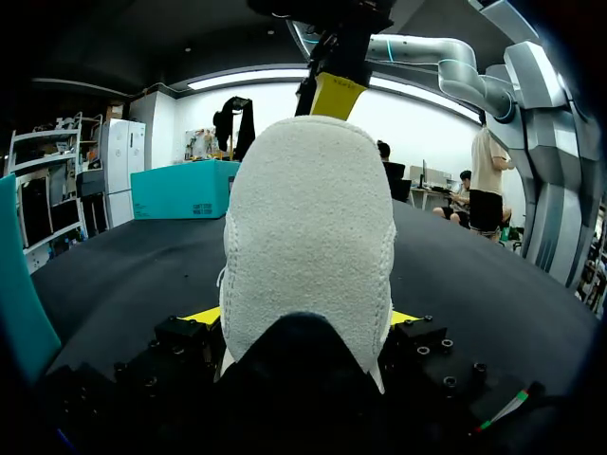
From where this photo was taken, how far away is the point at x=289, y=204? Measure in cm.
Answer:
6.4
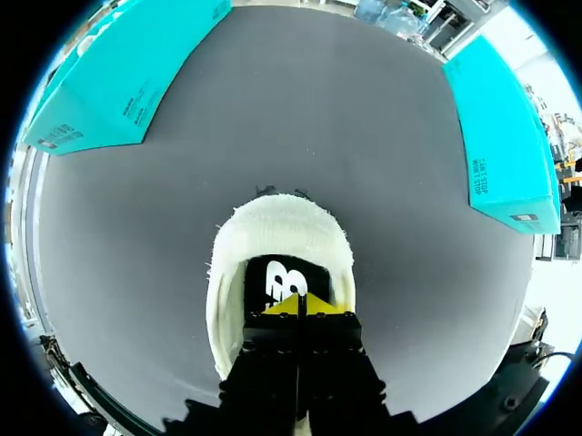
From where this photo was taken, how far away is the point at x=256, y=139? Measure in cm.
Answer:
16.0
